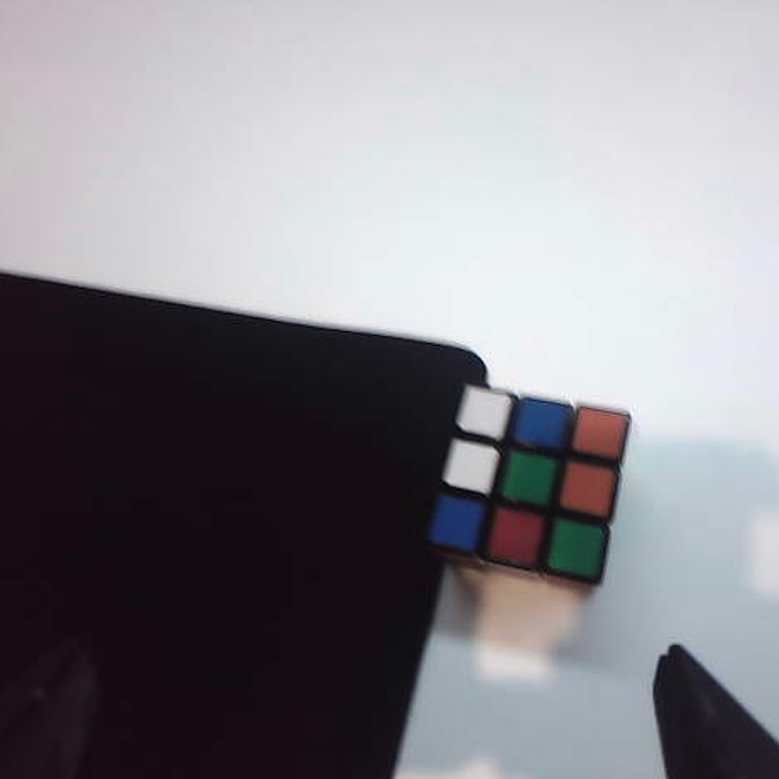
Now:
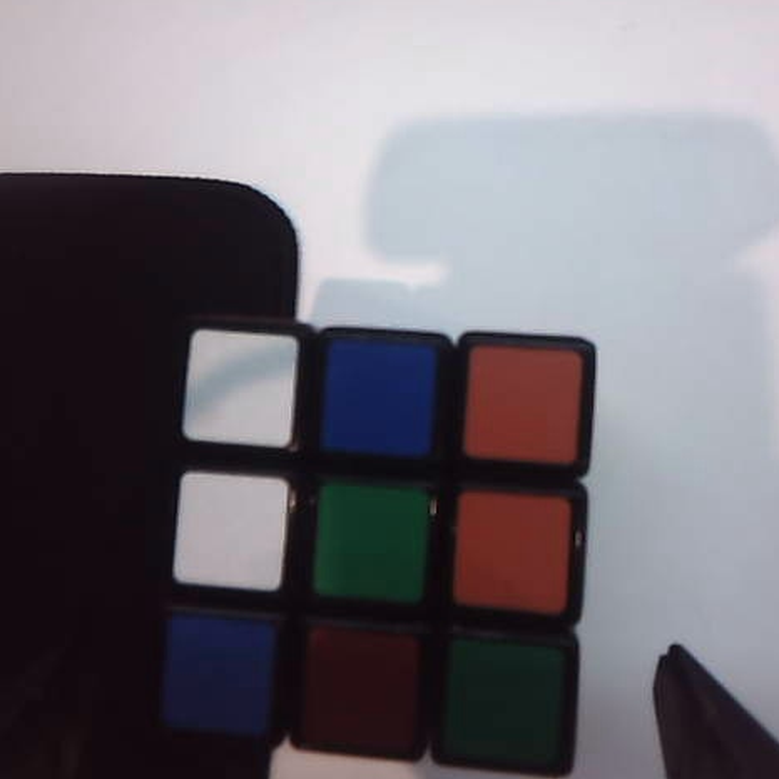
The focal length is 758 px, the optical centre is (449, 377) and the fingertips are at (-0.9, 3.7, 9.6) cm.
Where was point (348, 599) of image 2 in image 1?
[517, 500]
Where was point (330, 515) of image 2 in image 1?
[513, 465]
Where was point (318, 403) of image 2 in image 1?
[515, 423]
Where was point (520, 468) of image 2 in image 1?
[594, 458]
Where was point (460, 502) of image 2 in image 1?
[568, 466]
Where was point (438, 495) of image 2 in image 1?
[559, 462]
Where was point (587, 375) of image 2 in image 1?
[626, 427]
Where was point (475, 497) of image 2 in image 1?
[574, 465]
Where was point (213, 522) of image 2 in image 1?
[464, 461]
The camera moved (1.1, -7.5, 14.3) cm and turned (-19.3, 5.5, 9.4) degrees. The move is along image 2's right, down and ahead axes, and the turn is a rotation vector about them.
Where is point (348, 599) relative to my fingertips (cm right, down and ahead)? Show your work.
In image 1: (517, 500)
Lens distortion: small
Without the rotation = (517, 500) rotated by (19.3, -5.5, -9.4) degrees = (442, 236)
Disparity in y = 236 − 599 = -363 px
Pixels from centre = 236 − 377 = -141 px
Depth = (focal length × move down − pixels from centre × move ahead) ÷ disparity = (758 × (-7.5) − (-141) × 14.3) ÷ (-363) = (-5685 − (-2016.3)) ÷ (-363) = -3668.7 ÷ (-363) = 10.1 cm
Right of the camera = (x − centre x) × depth ÷ focal length = (348 − 449) × 10.1 ÷ 758 = -1.3 cm
Down from the camera = (y − centre y) × depth ÷ focal length = (599 − 377) × 10.1 ÷ 758 = 3.0 cm
Offset = (right, down, depth) − fingertips = (-1.3, 3.0, 10.1) − (-0.9, 3.7, 9.6) = (-0.4, -0.7, 0.5) cm
If I closed now, would that point be between the fingertips? maybe
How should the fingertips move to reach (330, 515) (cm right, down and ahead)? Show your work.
In image 1: (513, 465)
Lens distortion: small
Without the rotation = (513, 465) rotated by (19.3, -5.5, -9.4) degrees = (433, 202)
Disparity in y = 202 − 515 = -313 px
Pixels from centre = 202 − 377 = -175 px
Depth = (focal length × move down − pixels from centre × move ahead) ÷ disparity = (758 × (-7.5) − (-175) × 14.3) ÷ (-313) = (-5685 − (-2502.5)) ÷ (-313) = -3182.5 ÷ (-313) = 10.2 cm
Right of the camera = (x − centre x) × depth ÷ focal length = (330 − 449) × 10.2 ÷ 758 = -1.6 cm
Down from the camera = (y − centre y) × depth ÷ focal length = (515 − 377) × 10.2 ÷ 758 = 1.9 cm
Offset = (right, down, depth) − fingertips = (-1.6, 1.9, 10.2) − (-0.9, 3.7, 9.6) = (-0.7, -1.8, 0.6) cm
If I closed now, would that point be between the fingertips? maybe
